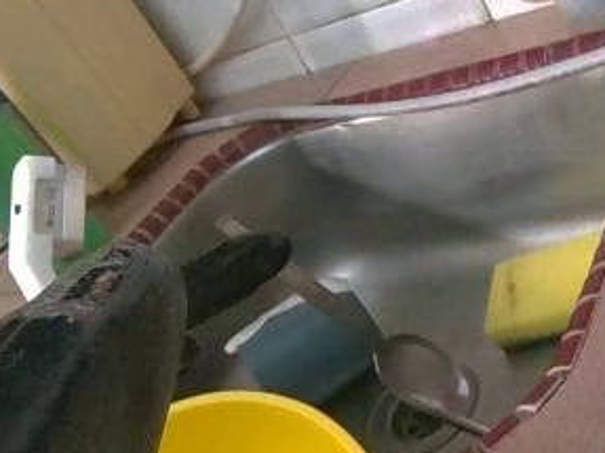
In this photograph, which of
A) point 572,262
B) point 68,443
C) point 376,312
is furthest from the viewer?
point 376,312

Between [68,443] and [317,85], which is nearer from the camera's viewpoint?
[68,443]

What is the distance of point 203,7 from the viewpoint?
0.772 metres

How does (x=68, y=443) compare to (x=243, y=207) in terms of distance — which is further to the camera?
(x=243, y=207)

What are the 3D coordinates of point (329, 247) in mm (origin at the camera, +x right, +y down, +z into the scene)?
(25, 18, 722)

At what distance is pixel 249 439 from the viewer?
0.803ft

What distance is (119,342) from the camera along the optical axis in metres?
0.079

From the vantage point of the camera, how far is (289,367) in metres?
0.605

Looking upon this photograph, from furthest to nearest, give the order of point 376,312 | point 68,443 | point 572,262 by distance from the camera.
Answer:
point 376,312, point 572,262, point 68,443

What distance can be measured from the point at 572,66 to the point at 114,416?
466 millimetres

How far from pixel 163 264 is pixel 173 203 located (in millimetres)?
605

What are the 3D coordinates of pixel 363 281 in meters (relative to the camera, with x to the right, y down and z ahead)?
(0.053, 0.047, 0.716)

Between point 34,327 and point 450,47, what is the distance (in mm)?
579

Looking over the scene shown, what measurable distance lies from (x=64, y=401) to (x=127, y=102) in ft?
2.315

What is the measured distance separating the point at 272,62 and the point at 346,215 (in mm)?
167

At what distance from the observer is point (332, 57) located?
28.78 inches

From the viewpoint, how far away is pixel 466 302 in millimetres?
635

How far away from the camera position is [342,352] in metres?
0.606

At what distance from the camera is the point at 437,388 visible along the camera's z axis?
0.585m

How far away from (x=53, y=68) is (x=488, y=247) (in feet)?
1.234

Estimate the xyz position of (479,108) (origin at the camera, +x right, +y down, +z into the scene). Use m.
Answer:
(0.120, -0.079, 0.559)

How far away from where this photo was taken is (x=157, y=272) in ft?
0.301
